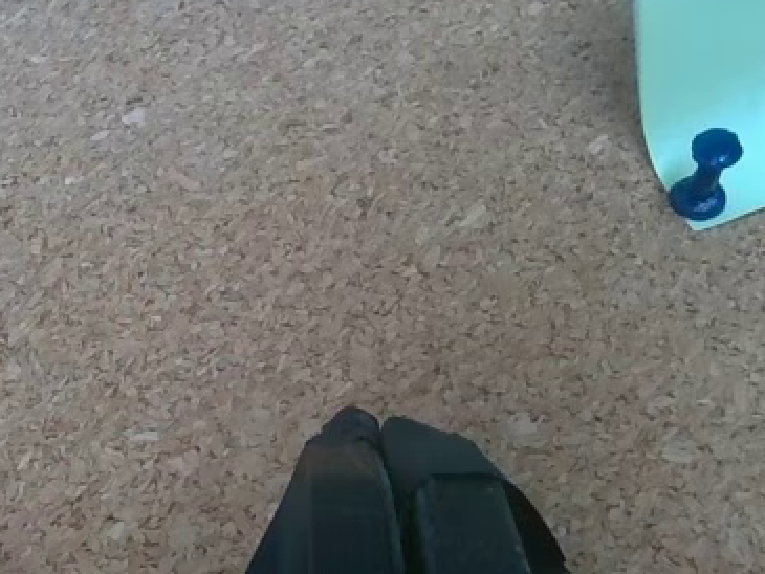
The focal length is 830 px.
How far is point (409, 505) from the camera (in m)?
0.073
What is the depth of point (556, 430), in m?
0.107
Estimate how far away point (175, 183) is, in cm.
13.5
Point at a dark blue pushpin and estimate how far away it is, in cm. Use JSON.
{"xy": [707, 185], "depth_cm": 12.0}
